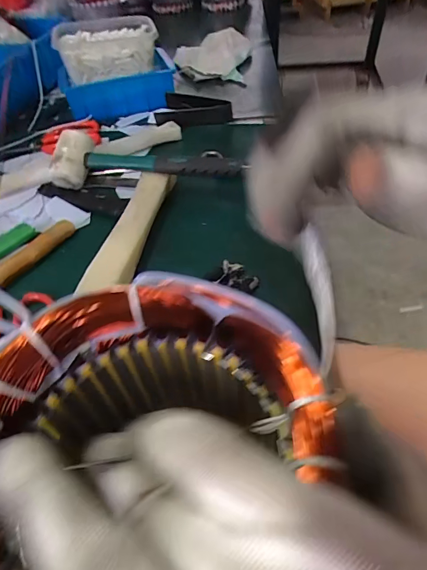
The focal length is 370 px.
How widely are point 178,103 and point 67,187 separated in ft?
0.819

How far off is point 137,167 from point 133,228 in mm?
108

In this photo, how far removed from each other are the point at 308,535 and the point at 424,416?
518 mm

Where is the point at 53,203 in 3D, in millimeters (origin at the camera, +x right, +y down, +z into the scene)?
(-211, -108, 491)

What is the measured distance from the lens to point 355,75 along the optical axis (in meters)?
1.992

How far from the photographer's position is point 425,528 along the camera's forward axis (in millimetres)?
97

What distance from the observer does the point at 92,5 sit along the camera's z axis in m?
0.735

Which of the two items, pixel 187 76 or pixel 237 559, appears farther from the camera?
pixel 187 76

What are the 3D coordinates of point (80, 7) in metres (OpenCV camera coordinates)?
(-0.260, -0.545, 0.730)

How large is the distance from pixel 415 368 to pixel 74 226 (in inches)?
18.94

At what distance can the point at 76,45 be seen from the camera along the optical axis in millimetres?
565

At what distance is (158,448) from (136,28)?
0.701m

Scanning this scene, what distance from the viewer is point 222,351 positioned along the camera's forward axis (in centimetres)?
16.8

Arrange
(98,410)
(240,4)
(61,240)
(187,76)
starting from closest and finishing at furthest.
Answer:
(98,410)
(61,240)
(187,76)
(240,4)

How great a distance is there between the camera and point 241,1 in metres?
1.048

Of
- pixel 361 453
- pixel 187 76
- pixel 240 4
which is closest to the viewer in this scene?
pixel 361 453

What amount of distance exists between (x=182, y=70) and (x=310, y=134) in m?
0.717

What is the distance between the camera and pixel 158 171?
469 millimetres

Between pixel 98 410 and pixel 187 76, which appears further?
pixel 187 76

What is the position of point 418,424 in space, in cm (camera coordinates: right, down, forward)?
(27.9, 19.0, 50.5)

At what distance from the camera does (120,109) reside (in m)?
0.638

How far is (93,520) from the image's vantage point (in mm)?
86

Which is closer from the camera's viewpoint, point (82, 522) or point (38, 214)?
point (82, 522)
